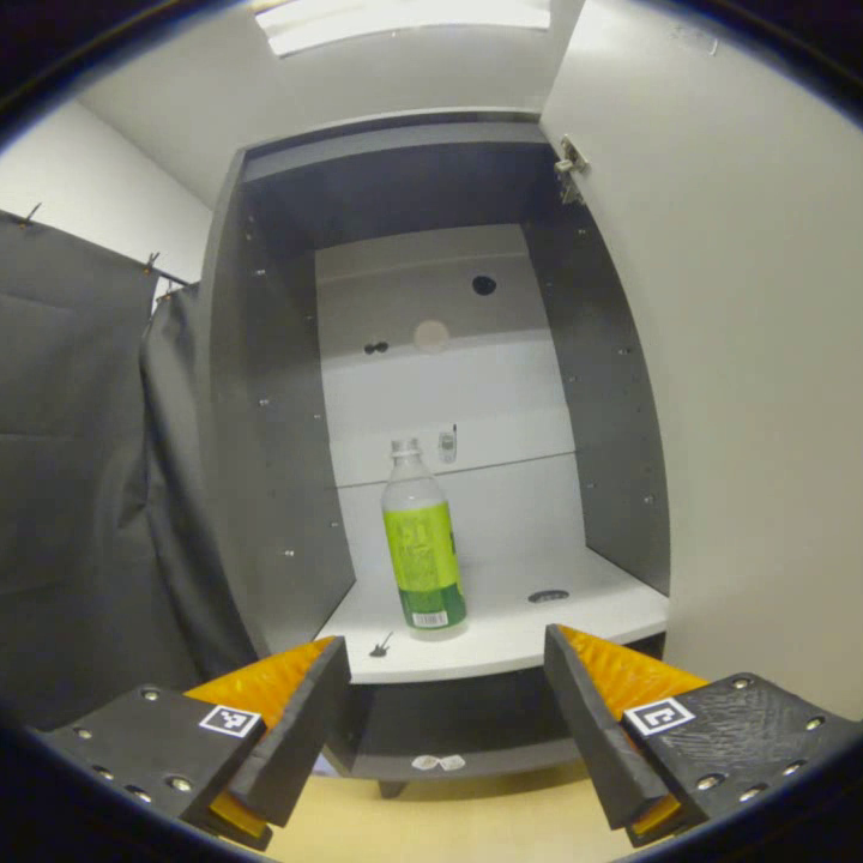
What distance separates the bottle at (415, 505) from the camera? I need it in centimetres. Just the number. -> 33.3
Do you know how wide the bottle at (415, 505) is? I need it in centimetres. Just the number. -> 5.8
